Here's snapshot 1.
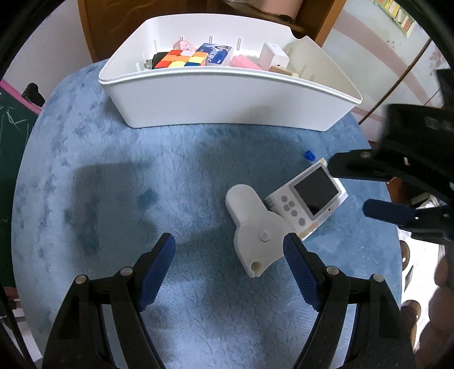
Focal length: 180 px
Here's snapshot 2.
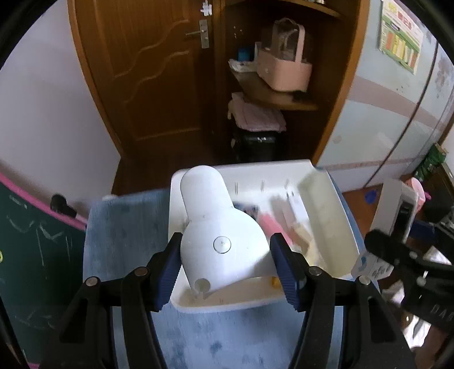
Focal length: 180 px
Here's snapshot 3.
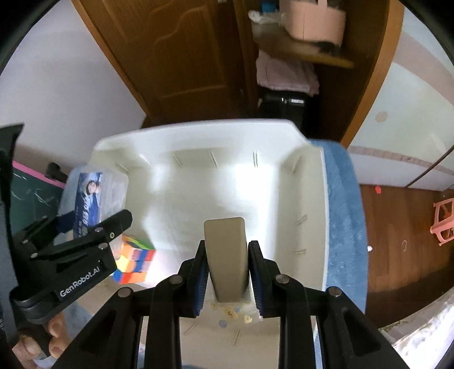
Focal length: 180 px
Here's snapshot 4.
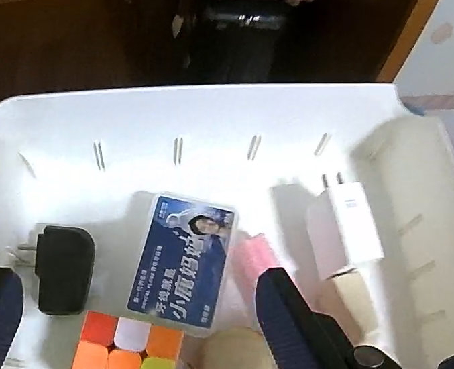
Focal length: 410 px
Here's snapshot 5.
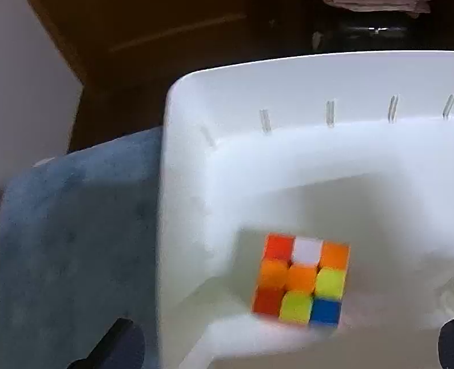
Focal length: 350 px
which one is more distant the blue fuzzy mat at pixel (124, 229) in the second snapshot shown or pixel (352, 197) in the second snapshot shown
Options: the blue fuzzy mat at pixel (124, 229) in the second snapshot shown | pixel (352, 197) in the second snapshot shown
pixel (352, 197) in the second snapshot shown
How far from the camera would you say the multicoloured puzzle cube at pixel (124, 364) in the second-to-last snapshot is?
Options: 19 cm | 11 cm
19 cm
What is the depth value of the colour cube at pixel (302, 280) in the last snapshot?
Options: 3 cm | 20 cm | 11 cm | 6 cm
20 cm
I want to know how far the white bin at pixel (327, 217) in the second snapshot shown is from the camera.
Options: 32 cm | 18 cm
32 cm
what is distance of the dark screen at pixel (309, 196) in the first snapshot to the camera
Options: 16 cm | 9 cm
16 cm
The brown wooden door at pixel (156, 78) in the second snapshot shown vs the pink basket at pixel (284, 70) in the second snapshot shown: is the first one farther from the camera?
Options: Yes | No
Yes
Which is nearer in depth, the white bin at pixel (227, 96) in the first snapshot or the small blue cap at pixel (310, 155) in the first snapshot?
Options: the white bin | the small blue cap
the white bin
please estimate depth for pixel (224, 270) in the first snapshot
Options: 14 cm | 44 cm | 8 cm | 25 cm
14 cm
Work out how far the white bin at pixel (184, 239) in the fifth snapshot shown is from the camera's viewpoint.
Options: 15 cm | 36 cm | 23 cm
23 cm
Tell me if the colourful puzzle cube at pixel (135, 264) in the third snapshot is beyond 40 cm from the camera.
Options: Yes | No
No
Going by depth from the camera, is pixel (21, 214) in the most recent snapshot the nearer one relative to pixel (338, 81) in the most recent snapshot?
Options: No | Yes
No
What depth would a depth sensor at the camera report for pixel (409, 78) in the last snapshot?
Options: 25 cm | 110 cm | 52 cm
25 cm
